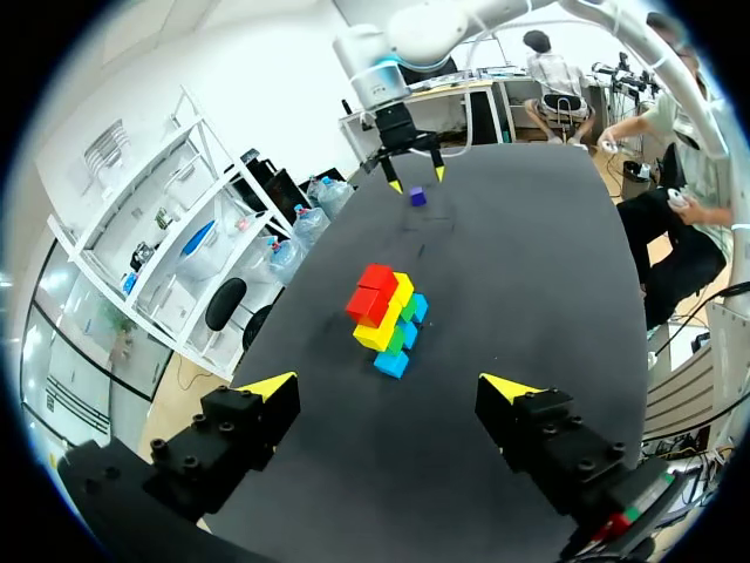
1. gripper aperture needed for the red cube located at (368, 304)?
~39 mm
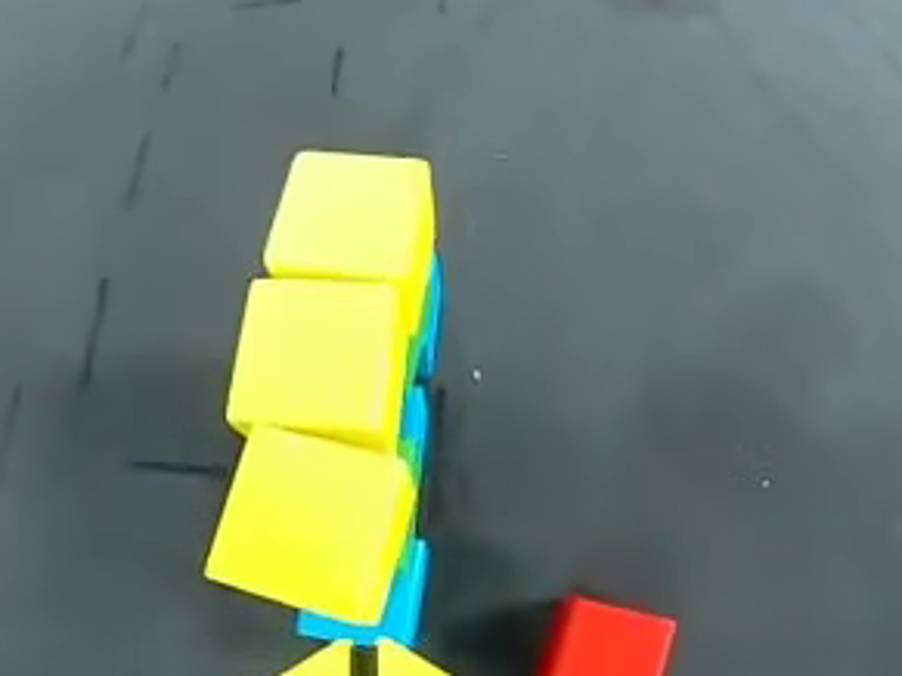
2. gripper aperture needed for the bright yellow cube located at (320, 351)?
~33 mm
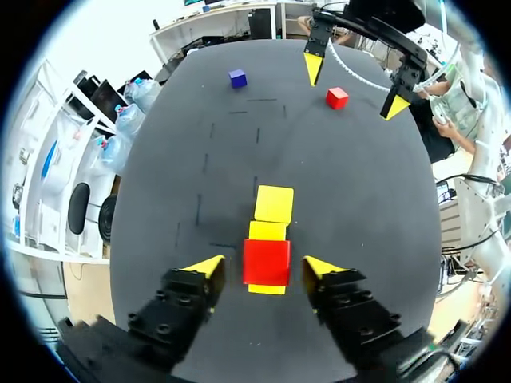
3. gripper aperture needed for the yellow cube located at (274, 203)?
~30 mm
